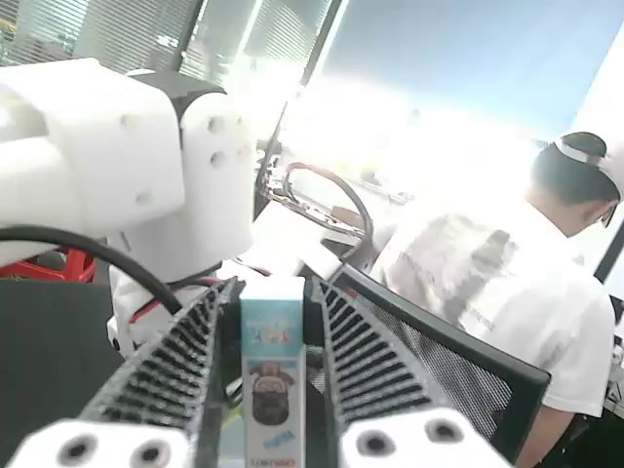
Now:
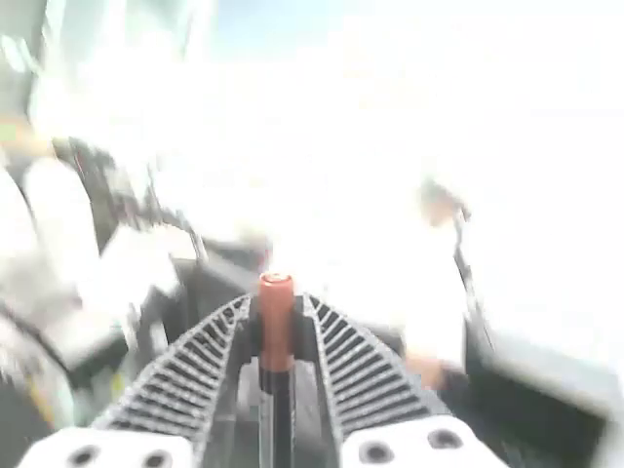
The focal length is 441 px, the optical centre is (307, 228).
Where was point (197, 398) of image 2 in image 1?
on the gripper
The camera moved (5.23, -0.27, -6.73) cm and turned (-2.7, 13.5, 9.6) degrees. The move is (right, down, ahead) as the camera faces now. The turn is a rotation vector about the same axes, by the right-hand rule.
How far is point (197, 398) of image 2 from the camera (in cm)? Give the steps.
Same point in image 1: it moves with the camera, so can't triangulate
Depth ≈ 8.8 cm
